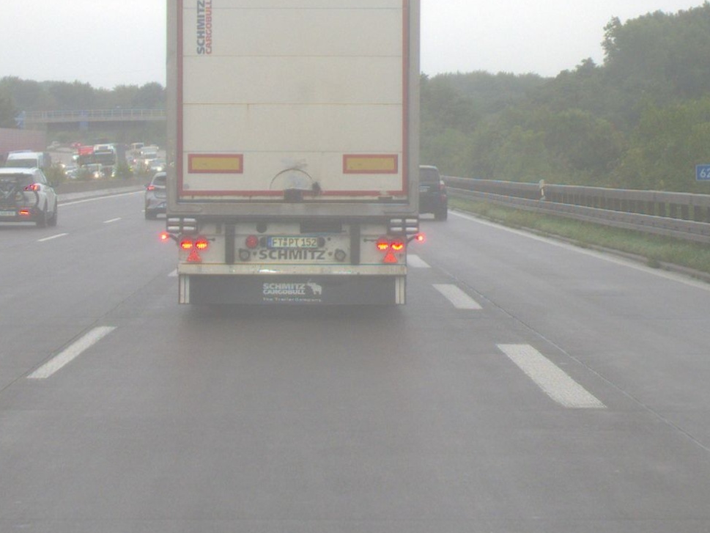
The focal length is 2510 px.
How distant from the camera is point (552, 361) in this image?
2013 centimetres

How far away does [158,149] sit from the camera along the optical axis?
80.7 ft

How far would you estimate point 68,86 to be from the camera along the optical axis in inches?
957

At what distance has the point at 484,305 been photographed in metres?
28.2

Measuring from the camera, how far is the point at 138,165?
2458cm

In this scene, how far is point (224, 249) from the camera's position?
81.1ft

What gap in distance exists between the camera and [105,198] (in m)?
24.6

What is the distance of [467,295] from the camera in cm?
3062
